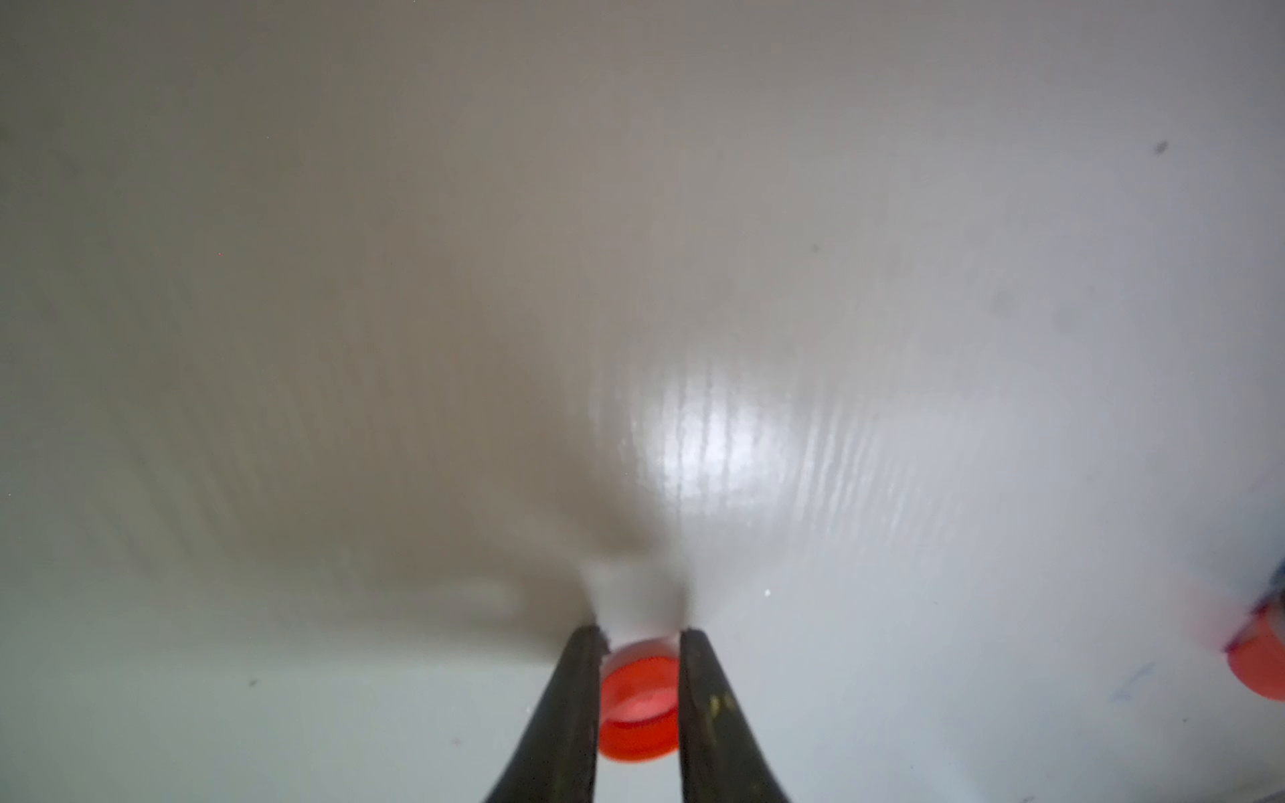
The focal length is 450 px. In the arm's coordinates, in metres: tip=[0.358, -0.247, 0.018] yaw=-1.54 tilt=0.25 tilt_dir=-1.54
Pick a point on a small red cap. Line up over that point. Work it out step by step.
Small red cap: at (640, 690)
Spot straight below the gripper: (640, 651)
Gap right in the image ≈ -0.001 m
Gap up in the image ≈ -0.007 m
Image right, in the arm's axes = (cos(yaw), sin(yaw)) = (cos(-1.54), sin(-1.54)) = (0.031, -1.000)
Image up, in the arm's axes = (-sin(yaw), cos(yaw)) = (1.000, 0.031)
Move = gap right · image right + gap up · image up = -0.001 · (0.031, -1.000) + (-0.007) · (1.000, 0.031) = (-0.007, 0.001) m
Target = tip + move = (0.358, -0.247) + (-0.007, 0.001) = (0.351, -0.246) m
Distance to move = √((-0.007)² + 0.001²) = 0.007 m
Lined up to begin with (within 0.02 m)? 0.007 < 0.02, so yes
